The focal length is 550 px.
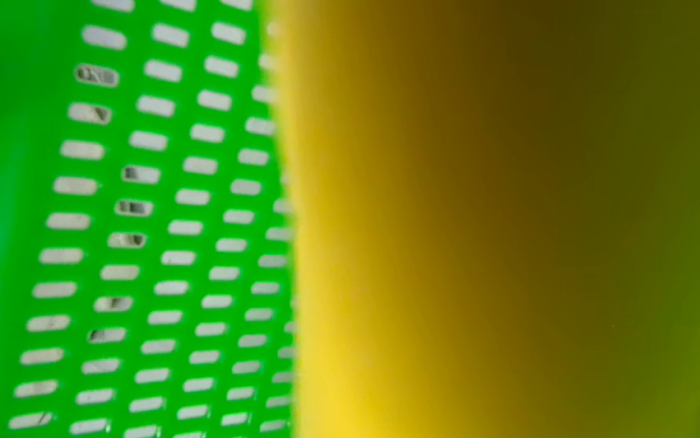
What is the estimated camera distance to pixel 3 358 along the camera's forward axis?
129 millimetres

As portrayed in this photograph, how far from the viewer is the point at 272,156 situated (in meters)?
0.143

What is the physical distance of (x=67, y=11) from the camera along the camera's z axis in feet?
0.361

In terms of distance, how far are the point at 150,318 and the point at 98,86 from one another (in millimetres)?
54

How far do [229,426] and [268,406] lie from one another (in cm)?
1.2

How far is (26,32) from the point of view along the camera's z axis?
10.8 cm

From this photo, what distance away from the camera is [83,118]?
119 mm

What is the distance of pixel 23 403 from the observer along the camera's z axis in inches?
5.33

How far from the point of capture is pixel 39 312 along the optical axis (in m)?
0.129

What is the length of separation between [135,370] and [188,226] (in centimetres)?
3.6

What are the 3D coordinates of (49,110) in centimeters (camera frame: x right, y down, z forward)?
(-6.0, -2.1, 11.6)

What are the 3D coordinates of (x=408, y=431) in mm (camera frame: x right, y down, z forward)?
(9, 27, 81)

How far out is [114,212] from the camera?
129 millimetres

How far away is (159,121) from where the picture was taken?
0.416 feet

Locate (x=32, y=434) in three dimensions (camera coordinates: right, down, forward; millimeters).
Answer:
(-72, 45, 139)
